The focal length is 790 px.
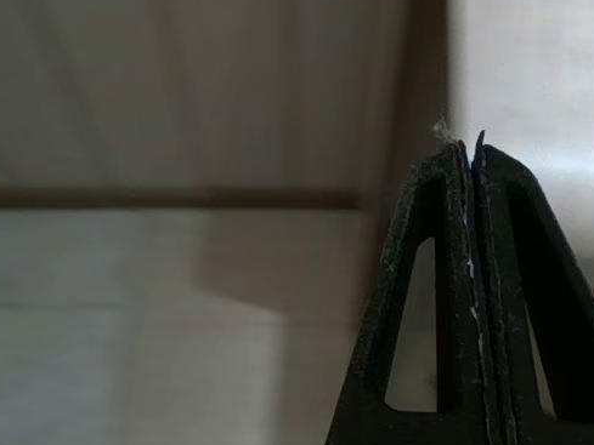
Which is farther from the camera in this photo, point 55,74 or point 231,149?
point 231,149

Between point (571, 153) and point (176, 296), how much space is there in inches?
31.13

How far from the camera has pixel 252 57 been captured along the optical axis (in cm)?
83.3

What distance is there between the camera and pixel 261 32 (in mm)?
798

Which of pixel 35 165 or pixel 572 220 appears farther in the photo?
pixel 35 165

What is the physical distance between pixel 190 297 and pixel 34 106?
0.309 m

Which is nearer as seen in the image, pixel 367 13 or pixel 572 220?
pixel 572 220

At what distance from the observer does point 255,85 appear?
875 mm

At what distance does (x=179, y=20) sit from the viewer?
78.4 centimetres

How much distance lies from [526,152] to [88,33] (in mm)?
587

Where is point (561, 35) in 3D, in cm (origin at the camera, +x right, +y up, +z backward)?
(12.3, 8.7, -35.4)

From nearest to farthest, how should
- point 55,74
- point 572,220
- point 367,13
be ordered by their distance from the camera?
1. point 572,220
2. point 367,13
3. point 55,74

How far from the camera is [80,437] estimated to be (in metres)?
0.992

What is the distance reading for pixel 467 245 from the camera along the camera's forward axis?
0.101m

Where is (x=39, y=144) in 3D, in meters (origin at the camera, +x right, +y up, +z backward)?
(-0.303, 0.093, -0.990)

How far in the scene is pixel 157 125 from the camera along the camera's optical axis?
947mm

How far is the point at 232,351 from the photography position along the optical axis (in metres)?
1.032

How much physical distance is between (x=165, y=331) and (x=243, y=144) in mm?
262

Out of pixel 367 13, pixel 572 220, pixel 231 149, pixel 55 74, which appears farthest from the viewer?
pixel 231 149

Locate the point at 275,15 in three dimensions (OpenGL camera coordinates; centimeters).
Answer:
(-1.9, 20.2, -77.5)

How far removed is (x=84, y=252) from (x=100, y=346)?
13.0 cm

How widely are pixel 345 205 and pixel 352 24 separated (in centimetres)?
36.9

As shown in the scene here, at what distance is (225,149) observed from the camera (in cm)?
99.1
